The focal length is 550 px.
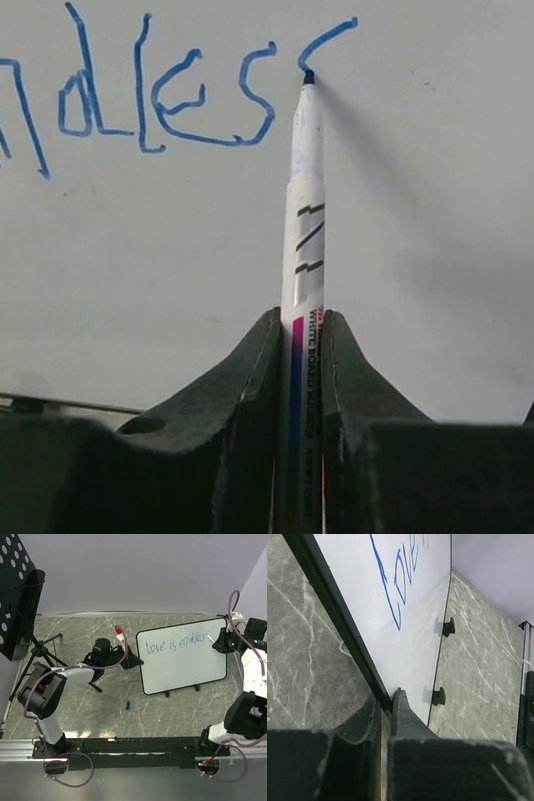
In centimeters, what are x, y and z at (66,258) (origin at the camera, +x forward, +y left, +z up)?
(24.6, 8.6, 0.4)

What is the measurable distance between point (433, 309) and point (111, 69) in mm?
143

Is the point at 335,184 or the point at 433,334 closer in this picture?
the point at 335,184

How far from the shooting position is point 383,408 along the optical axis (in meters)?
0.09

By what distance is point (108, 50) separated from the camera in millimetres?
161

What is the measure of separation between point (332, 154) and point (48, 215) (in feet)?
0.40

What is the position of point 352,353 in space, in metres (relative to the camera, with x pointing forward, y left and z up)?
(0.114, -0.018, -0.018)

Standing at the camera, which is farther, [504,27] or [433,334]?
[433,334]

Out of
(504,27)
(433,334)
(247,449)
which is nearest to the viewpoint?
(247,449)

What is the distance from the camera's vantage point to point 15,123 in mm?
191

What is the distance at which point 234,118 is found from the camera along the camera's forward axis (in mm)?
167

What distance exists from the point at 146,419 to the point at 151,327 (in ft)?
0.65

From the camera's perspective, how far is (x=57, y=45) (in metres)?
0.16

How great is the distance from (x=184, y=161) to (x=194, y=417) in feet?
0.39

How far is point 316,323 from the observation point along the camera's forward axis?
0.410ft

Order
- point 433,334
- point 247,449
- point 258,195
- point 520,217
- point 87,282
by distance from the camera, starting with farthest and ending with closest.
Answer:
point 87,282 → point 433,334 → point 258,195 → point 520,217 → point 247,449

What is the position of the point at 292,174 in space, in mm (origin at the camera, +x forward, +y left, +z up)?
(140, -7, 24)

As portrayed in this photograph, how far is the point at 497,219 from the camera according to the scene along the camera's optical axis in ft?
0.56

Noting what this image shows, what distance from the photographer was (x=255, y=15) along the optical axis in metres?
0.14

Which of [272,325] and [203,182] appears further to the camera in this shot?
[203,182]

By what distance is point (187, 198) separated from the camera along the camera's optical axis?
0.20m

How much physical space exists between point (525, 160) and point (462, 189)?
0.02m

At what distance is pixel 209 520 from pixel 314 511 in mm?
56
